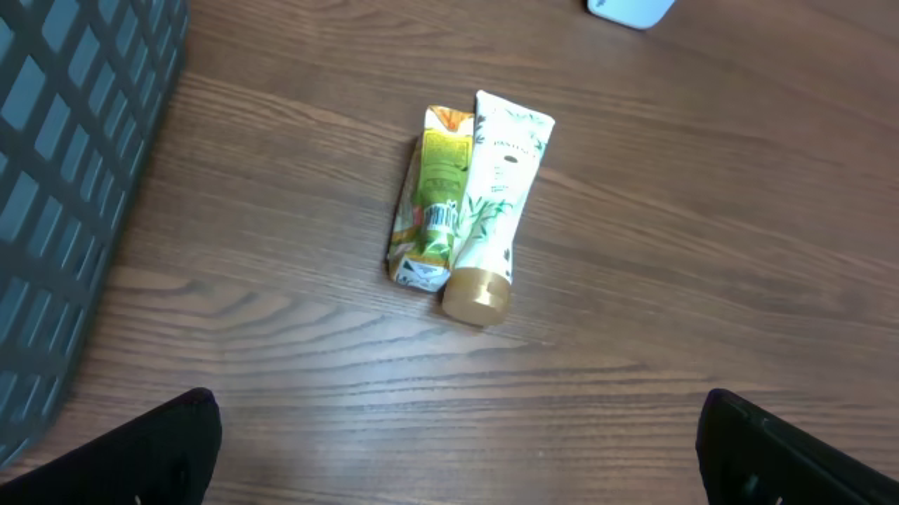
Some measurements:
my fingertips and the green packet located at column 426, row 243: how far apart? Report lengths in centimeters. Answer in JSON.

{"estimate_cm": 21.4}

